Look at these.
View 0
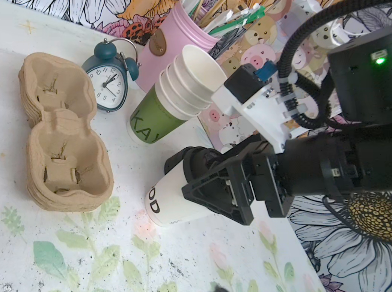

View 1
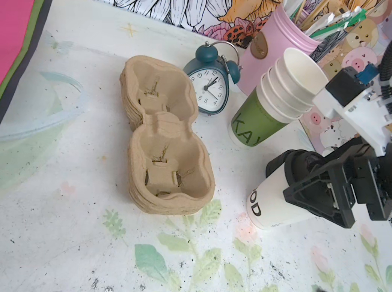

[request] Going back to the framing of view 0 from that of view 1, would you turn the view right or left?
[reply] Right
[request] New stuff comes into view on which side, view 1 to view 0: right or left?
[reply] Right
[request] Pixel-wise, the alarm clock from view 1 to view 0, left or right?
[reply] Left
